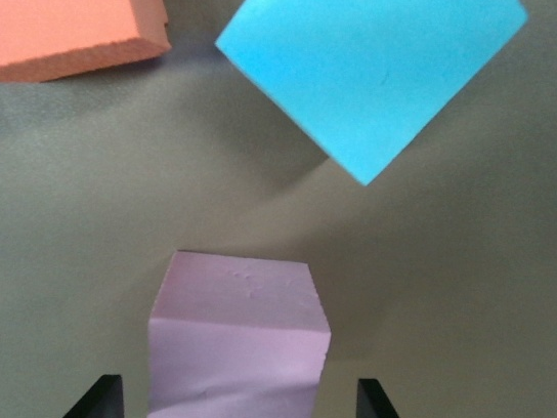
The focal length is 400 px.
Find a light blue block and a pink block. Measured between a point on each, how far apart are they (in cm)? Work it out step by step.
Light blue block: pixel (360, 70), depth ≈ 10.7 cm
Pink block: pixel (240, 331), depth ≈ 13.7 cm
Difference across the image ≈ 8.4 cm
Depth difference = 13.7 - 10.7 = 3.0 cm
Distance = √(difference across the image² + depth difference²) = √(8.4² + 3.0²) = 8.9 cm
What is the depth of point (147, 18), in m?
0.12
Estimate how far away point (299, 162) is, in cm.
17.4
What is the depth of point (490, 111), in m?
0.17
